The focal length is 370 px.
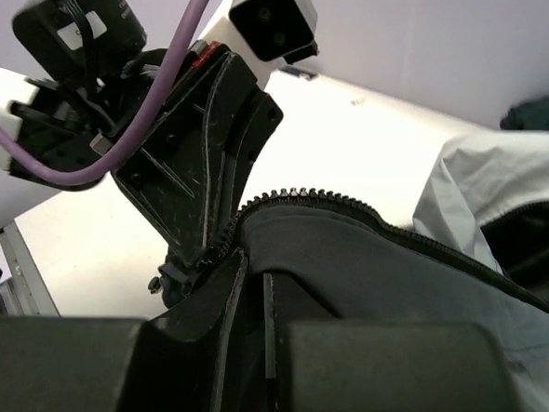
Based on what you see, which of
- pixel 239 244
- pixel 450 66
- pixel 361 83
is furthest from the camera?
pixel 361 83

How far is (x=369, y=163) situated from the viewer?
23.90 inches

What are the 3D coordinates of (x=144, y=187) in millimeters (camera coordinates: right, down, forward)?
(-73, -10, 205)

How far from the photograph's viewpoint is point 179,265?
0.178 m

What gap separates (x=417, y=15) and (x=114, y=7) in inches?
21.43

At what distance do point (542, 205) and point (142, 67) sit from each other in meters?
0.386

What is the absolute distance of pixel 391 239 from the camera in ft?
0.458

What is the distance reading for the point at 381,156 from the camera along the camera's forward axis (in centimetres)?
61.4

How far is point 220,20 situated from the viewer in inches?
8.76

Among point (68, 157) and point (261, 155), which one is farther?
point (261, 155)

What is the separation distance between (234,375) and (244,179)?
145 millimetres

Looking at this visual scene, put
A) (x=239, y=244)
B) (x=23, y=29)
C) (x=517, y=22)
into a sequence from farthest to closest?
(x=517, y=22)
(x=23, y=29)
(x=239, y=244)

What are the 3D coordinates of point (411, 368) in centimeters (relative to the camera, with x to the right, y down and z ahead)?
(1.2, 1.4, 3.1)

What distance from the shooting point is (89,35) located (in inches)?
9.13

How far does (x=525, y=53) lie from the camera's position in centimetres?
52.6

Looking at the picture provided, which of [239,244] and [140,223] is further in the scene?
[140,223]

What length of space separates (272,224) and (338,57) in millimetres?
761

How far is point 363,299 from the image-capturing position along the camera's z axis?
119 mm

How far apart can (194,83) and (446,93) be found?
22.93 inches

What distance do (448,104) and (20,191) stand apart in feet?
2.674

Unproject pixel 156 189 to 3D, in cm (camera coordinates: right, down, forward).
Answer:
(-6.5, -0.9, 20.1)

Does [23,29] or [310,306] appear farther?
[23,29]

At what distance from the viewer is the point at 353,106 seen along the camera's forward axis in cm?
74.2
